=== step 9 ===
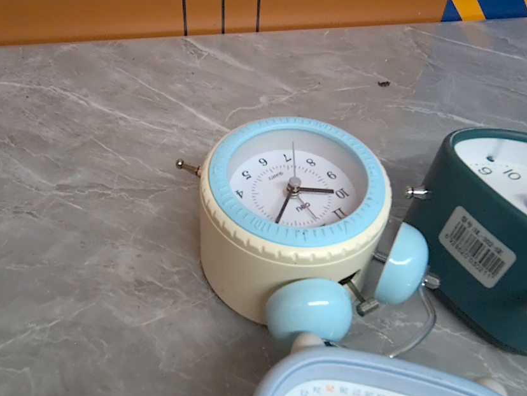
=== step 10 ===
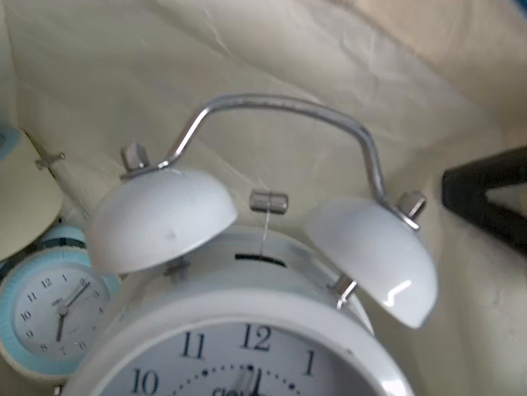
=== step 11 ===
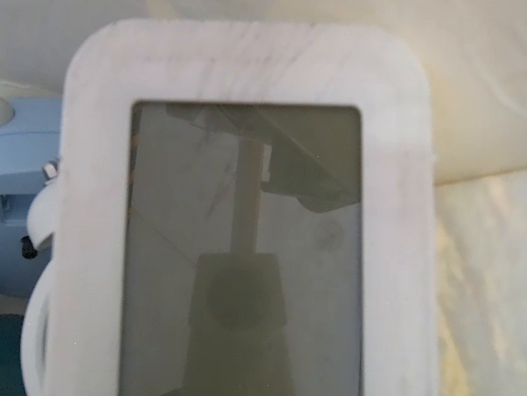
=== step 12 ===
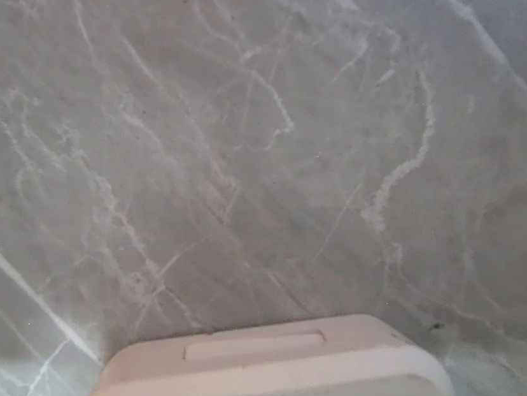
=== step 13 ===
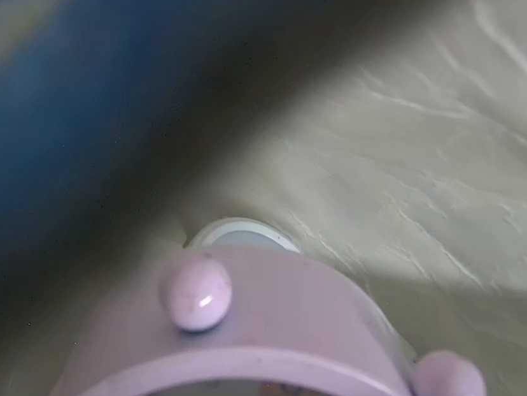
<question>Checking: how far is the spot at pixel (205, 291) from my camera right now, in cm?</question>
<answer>It's about 6.2 centimeters away.</answer>
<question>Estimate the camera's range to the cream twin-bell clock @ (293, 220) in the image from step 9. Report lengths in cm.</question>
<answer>That's 17.7 centimeters.</answer>
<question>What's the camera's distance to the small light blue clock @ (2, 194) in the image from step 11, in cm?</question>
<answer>That's 15.4 centimeters.</answer>
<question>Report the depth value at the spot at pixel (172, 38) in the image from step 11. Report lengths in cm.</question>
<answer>I'd say 7.8 centimeters.</answer>
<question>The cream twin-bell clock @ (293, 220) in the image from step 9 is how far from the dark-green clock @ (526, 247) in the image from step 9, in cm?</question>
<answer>Roughly 8.9 centimeters.</answer>
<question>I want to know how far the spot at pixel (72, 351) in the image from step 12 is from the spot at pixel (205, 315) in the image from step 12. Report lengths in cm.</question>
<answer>The distance is about 3.9 centimeters.</answer>
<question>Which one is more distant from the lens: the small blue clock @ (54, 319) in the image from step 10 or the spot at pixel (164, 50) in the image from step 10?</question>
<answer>It would be the small blue clock @ (54, 319) in the image from step 10.</answer>
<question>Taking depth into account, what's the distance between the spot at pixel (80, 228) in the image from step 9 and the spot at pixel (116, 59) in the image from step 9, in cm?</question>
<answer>Somewhere around 17.8 centimeters.</answer>
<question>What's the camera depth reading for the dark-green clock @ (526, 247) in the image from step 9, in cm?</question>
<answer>16.6 centimeters or so.</answer>
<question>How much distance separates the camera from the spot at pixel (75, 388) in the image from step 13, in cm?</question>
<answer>The spot at pixel (75, 388) in the image from step 13 sits about 6.3 centimeters away.</answer>
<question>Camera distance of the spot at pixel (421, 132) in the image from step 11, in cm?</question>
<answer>I'd say 7.9 centimeters.</answer>
